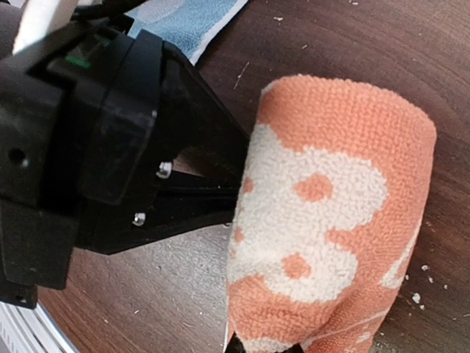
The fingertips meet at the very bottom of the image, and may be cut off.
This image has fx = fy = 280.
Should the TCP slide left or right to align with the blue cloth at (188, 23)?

left

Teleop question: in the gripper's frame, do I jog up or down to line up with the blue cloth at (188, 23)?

up

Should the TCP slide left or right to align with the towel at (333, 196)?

right

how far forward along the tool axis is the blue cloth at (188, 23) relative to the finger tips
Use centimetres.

12.1 centimetres

